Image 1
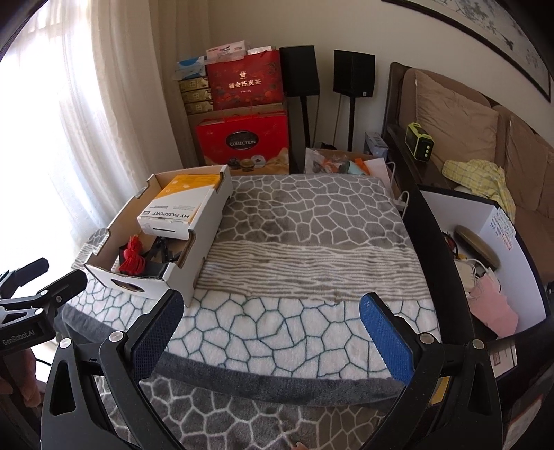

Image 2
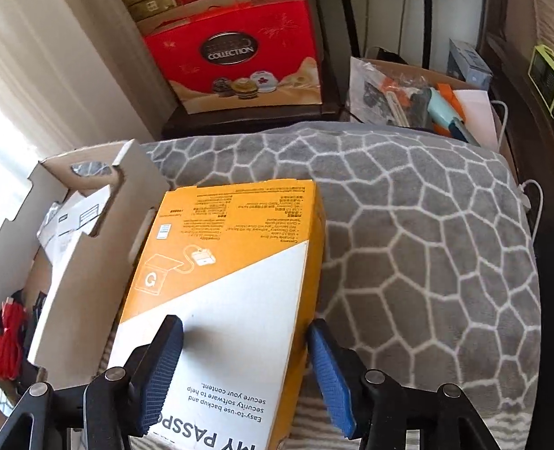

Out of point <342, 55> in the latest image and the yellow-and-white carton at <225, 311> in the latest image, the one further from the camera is point <342, 55> in the latest image.
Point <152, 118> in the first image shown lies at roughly 20.0 inches from the camera.
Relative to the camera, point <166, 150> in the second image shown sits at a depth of 10.2 inches.
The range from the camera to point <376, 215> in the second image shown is 7.2 inches.
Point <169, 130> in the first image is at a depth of 22.8 inches.
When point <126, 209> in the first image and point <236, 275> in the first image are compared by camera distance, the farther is point <126, 209> in the first image.
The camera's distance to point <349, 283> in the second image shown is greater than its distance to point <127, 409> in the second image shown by 4.3 inches.
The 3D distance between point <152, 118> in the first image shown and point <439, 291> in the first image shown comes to 31.2 inches.
